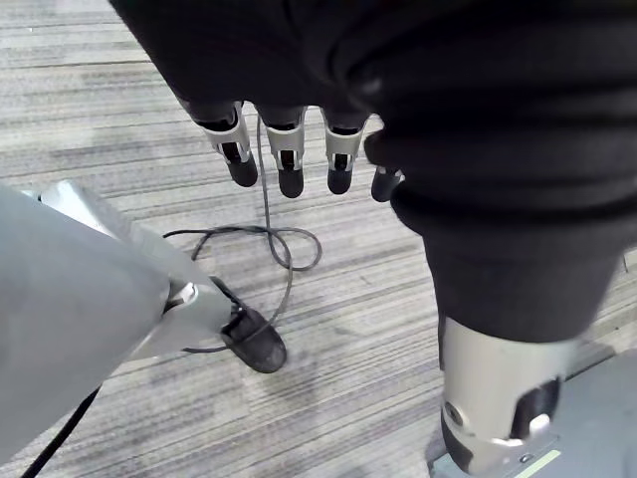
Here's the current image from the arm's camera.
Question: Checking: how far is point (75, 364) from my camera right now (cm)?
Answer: 9.4 centimeters

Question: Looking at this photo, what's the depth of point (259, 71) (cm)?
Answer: 8.0 centimeters

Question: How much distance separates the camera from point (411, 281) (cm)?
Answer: 59.2 centimeters

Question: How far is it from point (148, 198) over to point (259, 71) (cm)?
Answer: 50.5 centimeters

